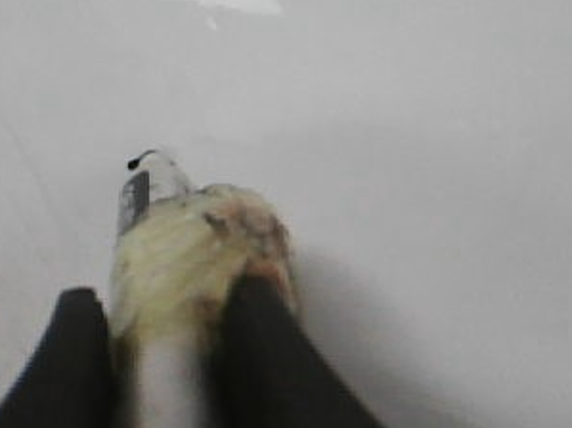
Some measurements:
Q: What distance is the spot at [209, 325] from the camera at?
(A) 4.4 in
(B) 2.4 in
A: (A) 4.4 in
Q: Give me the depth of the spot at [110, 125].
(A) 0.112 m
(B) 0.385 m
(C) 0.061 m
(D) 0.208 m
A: (D) 0.208 m
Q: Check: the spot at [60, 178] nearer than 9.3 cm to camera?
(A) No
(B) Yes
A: (A) No
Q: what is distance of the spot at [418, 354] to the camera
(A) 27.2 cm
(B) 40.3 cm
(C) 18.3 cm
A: (C) 18.3 cm
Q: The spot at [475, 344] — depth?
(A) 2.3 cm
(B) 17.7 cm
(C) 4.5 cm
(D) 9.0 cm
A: (B) 17.7 cm
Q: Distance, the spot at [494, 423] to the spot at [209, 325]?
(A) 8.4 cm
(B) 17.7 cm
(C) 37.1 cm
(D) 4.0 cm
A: (A) 8.4 cm
